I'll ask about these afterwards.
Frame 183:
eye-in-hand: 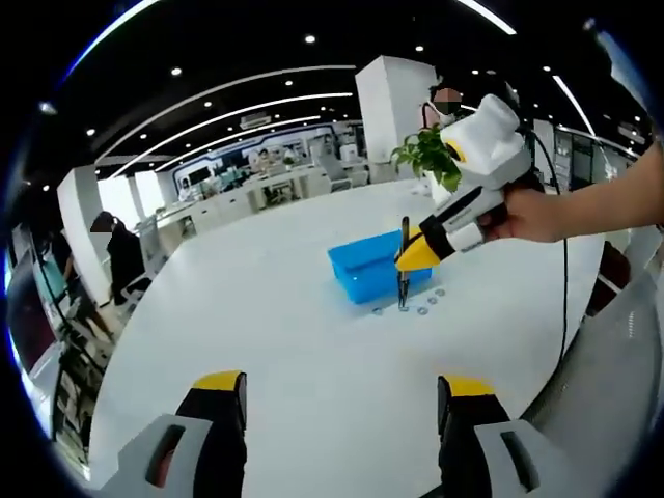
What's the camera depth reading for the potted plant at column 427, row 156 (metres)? about 0.636 m
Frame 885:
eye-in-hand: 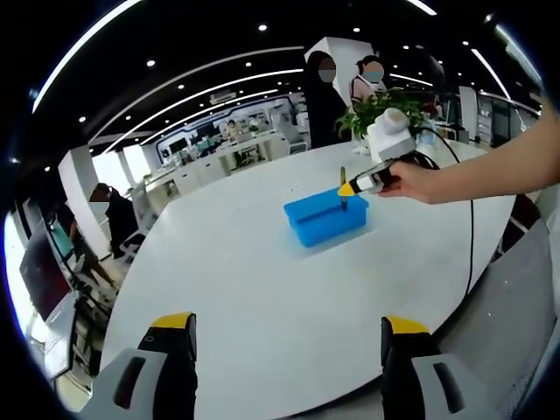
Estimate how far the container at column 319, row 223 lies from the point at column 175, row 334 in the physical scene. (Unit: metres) about 0.327 m
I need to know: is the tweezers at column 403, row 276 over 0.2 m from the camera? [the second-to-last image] yes
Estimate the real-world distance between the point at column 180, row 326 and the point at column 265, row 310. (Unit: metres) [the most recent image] about 0.225 m
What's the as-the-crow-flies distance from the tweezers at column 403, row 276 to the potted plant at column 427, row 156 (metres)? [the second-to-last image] about 0.592 m
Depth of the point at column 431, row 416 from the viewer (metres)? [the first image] about 0.178 m
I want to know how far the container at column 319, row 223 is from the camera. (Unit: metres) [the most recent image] about 0.367 m
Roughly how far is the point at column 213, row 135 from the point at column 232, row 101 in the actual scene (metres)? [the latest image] about 1.111 m
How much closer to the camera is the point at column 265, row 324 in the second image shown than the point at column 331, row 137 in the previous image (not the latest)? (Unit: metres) 4.431 m
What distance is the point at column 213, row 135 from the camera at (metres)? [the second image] about 4.379 m
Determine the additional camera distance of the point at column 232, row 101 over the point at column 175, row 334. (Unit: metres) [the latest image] about 4.101 m
